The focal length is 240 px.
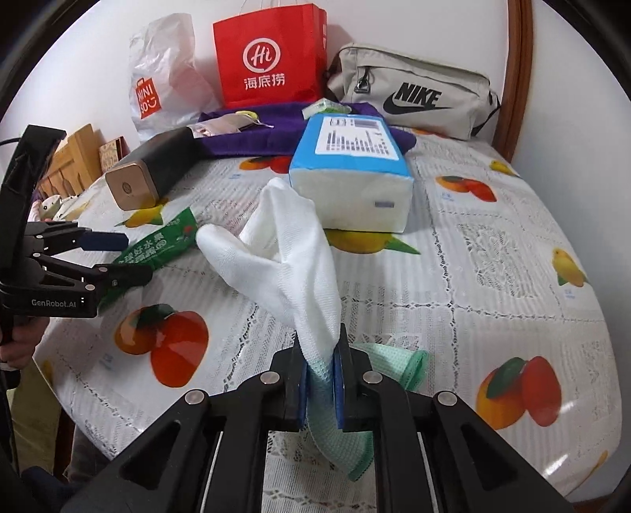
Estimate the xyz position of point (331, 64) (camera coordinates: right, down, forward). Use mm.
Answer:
(25, -472, 413)

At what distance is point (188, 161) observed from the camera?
286 millimetres

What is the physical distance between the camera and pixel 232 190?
0.249 m

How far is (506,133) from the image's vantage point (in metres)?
0.440

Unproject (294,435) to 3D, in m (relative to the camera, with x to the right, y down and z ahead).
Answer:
(-0.013, 0.080, 0.096)

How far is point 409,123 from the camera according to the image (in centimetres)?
40.5

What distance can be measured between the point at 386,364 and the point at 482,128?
712 millimetres

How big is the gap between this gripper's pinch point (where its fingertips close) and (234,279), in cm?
5.8

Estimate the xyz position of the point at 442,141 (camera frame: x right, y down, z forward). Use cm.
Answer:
(23.2, -24.2, 37.4)

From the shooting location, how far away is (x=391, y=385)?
0.071 m

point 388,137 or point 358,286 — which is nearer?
point 358,286

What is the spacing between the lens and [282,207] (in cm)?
12.7

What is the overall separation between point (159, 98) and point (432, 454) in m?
0.660

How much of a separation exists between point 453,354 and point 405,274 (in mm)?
65

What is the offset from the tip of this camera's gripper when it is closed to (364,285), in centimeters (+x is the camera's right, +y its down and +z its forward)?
(2.7, -2.5, 2.8)

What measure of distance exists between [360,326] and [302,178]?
10.5 cm

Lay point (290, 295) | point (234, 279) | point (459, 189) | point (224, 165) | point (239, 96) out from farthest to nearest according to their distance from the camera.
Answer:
1. point (239, 96)
2. point (224, 165)
3. point (459, 189)
4. point (234, 279)
5. point (290, 295)

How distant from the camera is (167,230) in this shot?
7.37 inches

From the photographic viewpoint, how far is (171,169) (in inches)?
9.95

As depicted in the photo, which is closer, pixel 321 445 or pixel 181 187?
pixel 321 445

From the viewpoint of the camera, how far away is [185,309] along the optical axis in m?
0.147

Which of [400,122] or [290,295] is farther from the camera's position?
[400,122]

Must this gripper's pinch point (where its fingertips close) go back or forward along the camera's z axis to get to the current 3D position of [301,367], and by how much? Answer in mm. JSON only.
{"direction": "back", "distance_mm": 45}

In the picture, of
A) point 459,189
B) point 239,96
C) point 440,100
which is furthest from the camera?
point 239,96

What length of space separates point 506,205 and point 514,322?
0.592 feet

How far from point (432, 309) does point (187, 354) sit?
15.5cm

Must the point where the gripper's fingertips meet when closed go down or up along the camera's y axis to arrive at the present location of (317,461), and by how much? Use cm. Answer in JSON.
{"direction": "down", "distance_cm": 5.4}
